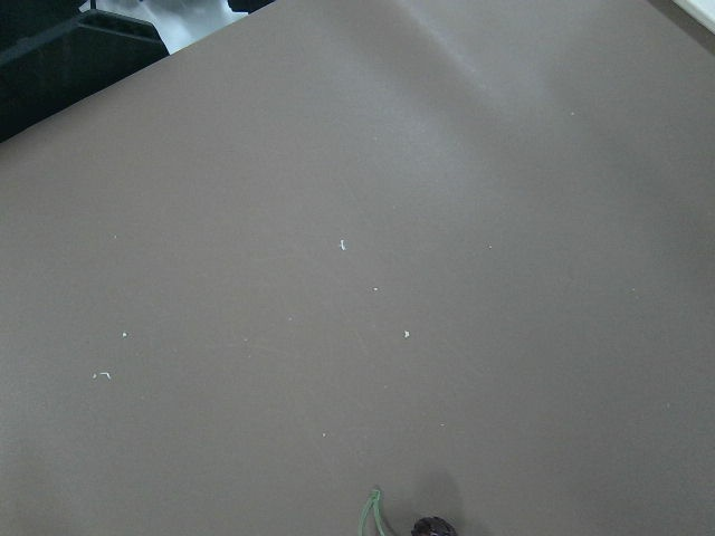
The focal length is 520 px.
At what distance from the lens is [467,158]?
36.1 centimetres

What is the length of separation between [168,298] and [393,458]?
0.557 feet

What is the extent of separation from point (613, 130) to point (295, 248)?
0.783 feet

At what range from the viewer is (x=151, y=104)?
380mm

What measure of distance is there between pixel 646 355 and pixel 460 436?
123 millimetres

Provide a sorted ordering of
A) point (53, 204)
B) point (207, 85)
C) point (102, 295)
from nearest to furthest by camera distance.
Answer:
1. point (102, 295)
2. point (53, 204)
3. point (207, 85)

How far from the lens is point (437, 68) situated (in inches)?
15.23

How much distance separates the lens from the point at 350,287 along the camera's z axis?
330mm

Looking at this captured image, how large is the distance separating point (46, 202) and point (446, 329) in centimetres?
28.1

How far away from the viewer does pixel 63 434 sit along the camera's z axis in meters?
0.302

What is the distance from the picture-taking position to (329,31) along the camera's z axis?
0.400 meters

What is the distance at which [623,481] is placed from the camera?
28.9 cm

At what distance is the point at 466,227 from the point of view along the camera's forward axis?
1.125 feet

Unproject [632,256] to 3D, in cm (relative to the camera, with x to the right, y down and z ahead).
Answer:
(17.7, -1.0, 33.4)

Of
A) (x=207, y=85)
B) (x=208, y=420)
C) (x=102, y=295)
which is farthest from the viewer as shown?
(x=207, y=85)

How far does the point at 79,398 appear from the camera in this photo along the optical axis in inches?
12.16

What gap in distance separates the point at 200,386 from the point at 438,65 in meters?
0.282

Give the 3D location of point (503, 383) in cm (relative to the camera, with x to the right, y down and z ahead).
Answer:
(8.6, 6.7, 30.9)

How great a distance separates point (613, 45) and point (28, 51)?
1.355 ft

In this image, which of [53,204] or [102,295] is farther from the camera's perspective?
[53,204]

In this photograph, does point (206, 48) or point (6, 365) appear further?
point (206, 48)

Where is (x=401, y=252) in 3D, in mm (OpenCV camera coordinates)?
(28, -12, 337)

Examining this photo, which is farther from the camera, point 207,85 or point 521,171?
point 207,85
